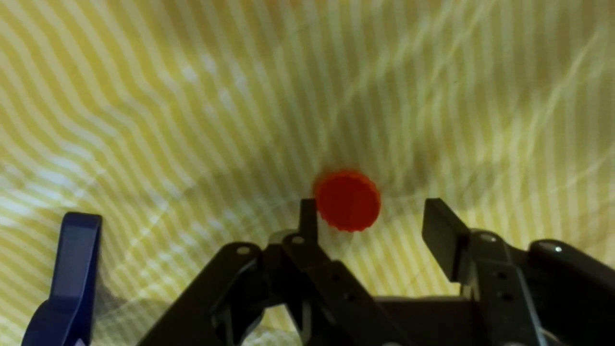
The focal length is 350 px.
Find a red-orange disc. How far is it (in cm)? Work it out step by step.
Pixel: (347, 191)
Opposite edges: (316, 201), (380, 201)
Size in the image = 380 − 316 = 64 px
Physical size ≈ 3.0 cm
Distance from the camera = focal length × physical size ÷ size in the image = 350 × 3.0 ÷ 64 = 16.4 cm
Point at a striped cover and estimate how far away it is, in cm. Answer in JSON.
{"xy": [186, 105], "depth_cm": 13.9}
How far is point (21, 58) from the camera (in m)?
0.121
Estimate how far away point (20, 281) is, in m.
0.170
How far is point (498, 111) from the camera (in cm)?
15.7
